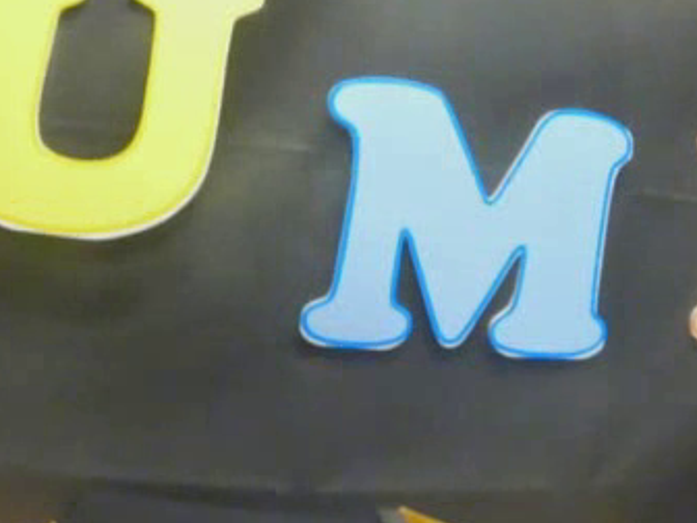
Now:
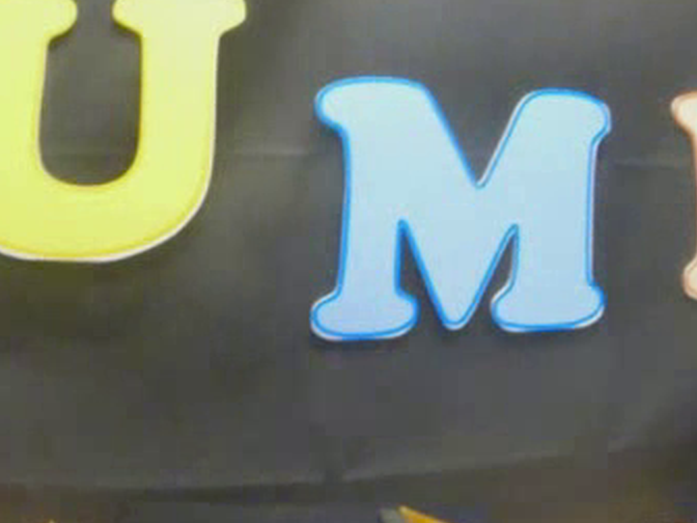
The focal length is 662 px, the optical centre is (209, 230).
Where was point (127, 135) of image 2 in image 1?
[130, 113]
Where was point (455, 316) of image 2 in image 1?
[450, 334]
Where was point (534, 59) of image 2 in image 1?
[560, 76]
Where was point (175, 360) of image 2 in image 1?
[153, 349]
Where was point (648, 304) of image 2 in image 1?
[650, 341]
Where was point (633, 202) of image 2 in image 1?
[648, 234]
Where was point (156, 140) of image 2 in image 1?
[159, 120]
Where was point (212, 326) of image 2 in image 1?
[195, 318]
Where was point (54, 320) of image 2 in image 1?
[35, 297]
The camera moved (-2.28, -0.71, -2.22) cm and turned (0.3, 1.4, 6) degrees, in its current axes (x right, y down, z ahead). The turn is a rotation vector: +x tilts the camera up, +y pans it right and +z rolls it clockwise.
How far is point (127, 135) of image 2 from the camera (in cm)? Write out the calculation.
In image 1: (130, 113)
Lens distortion: too large to triangulate
Estimated depth ≈ 69.6 cm
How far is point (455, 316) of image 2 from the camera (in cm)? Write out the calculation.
In image 1: (450, 334)
Lens distortion: too large to triangulate
Estimated depth ≈ 69.5 cm
